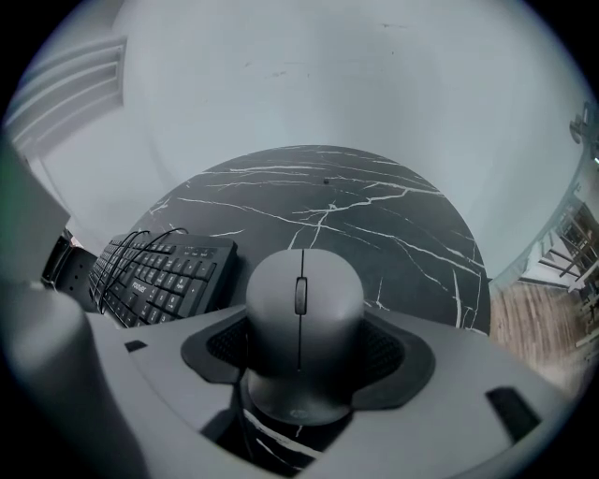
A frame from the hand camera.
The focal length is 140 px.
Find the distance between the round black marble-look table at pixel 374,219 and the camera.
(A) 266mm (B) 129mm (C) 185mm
C
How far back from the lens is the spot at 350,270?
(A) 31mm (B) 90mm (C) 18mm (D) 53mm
B
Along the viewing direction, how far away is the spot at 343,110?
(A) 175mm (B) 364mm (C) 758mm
B
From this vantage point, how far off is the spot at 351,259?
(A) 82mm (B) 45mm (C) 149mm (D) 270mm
C
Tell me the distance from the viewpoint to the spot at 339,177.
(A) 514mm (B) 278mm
B
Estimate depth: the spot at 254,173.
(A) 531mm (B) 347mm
B
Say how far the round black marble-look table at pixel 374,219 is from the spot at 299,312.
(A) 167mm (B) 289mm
A
